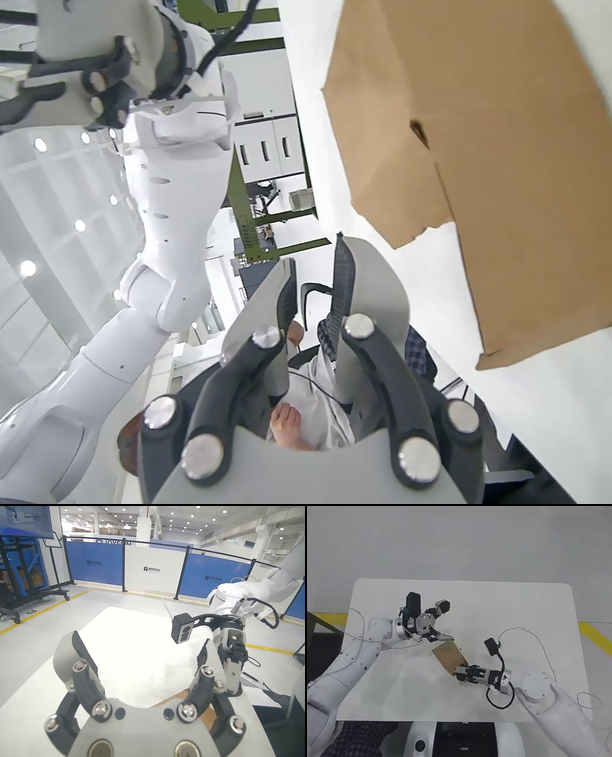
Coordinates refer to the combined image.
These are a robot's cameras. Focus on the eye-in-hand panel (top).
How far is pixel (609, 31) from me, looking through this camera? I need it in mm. 84 millimeters
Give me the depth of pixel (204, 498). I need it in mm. 52 millimeters
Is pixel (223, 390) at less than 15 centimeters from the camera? yep
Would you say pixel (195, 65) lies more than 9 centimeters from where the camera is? yep
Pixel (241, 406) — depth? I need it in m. 0.071 meters
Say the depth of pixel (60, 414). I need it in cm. 36.0 centimeters
